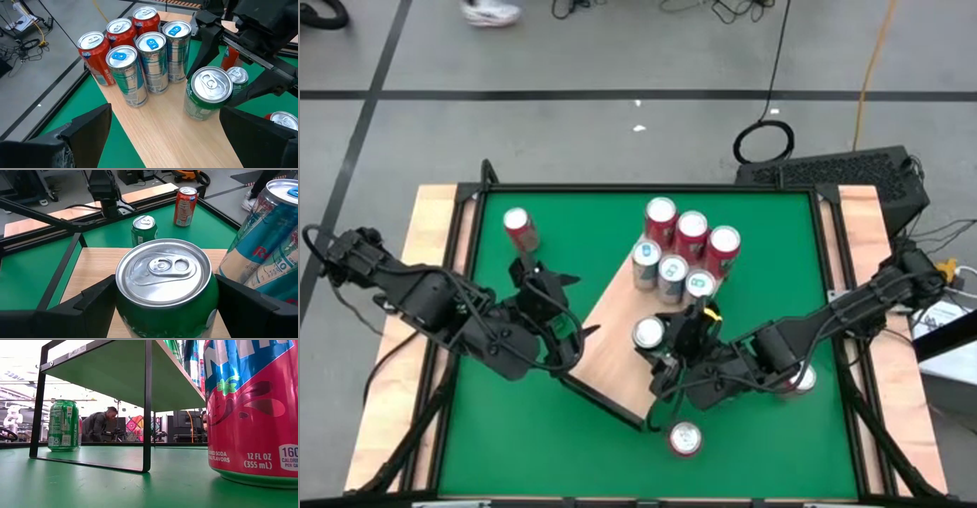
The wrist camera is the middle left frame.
Subtracting the depth of the green soda can near (166, 286) from that of the spot at (184, 227) gives 46.0 centimetres.
Looking through the camera, the spot at (173, 232) is about 52.4 centimetres away.
Of the spot at (139, 290) and the spot at (234, 211), the more distant from the viewpoint is the spot at (234, 211).
Measured point to point, the green soda can near (166, 286) and the spot at (184, 227) are 48.9 centimetres apart.
The depth gap between the spot at (28, 272) and the farther spot at (221, 186) is 225.3 centimetres.
The estimated distance from the spot at (234, 211) to the spot at (173, 232) is 204.9 centimetres.
